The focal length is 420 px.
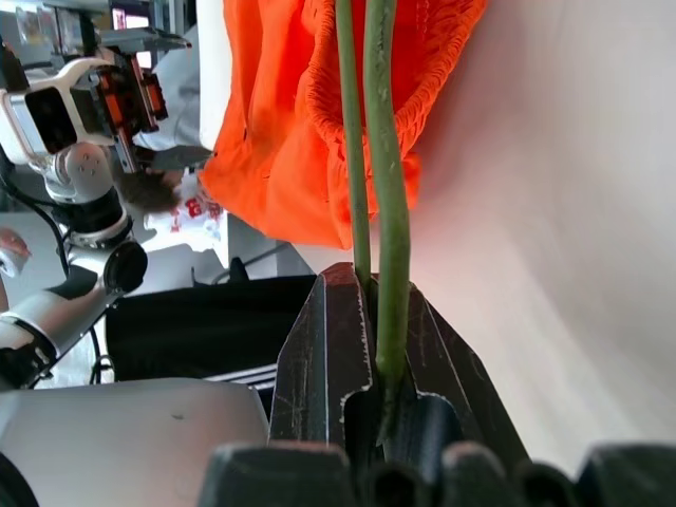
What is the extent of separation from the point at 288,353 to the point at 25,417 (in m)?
0.305

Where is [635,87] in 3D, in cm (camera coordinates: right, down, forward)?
(7.9, -4.3, 10.7)

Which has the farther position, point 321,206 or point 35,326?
point 35,326

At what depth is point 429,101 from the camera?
0.486 feet

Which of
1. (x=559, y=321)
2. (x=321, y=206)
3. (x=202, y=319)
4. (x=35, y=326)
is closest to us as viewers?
(x=559, y=321)

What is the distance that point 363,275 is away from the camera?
82mm

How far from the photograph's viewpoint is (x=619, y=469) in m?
0.044

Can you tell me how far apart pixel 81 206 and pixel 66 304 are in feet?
0.328

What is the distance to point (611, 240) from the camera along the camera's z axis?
11.6 centimetres

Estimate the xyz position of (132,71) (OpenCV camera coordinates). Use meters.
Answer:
(-0.153, -0.138, 0.317)

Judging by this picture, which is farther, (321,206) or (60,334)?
(60,334)

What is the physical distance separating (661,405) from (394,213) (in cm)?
9.9

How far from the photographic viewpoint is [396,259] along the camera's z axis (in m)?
0.064

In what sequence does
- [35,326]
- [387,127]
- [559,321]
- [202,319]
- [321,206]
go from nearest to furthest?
[387,127]
[559,321]
[321,206]
[35,326]
[202,319]

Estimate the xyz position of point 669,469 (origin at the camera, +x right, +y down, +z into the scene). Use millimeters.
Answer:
(36, 23, 44)

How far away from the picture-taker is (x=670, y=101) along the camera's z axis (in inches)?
3.95

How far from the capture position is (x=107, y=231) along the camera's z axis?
0.432 meters

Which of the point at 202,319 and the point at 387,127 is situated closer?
the point at 387,127

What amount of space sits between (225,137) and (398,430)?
0.327m

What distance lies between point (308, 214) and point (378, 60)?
0.190 metres

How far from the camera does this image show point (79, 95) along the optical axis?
0.976 ft

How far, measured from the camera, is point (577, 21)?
0.118m

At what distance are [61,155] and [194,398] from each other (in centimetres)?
22.7
